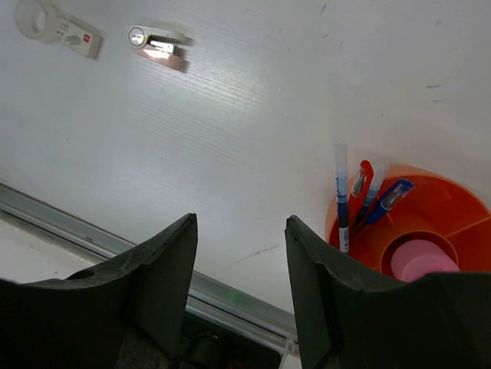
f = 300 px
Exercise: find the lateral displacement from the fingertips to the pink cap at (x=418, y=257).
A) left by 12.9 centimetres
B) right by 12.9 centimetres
B
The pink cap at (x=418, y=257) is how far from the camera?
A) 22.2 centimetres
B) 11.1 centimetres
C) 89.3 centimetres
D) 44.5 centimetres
A
